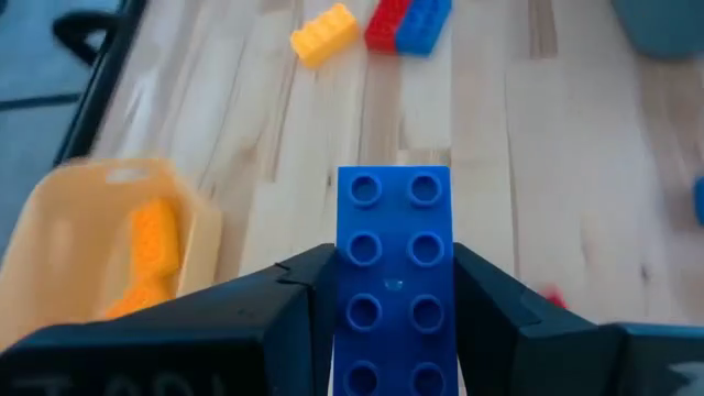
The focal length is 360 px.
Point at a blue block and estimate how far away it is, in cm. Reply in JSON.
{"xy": [394, 320], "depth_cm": 9.1}
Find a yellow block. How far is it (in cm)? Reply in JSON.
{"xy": [155, 234], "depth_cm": 30.6}
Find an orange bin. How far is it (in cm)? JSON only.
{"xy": [64, 274], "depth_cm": 29.4}
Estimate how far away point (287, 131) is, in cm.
33.7
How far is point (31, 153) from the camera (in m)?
1.75
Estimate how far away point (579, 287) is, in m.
0.23
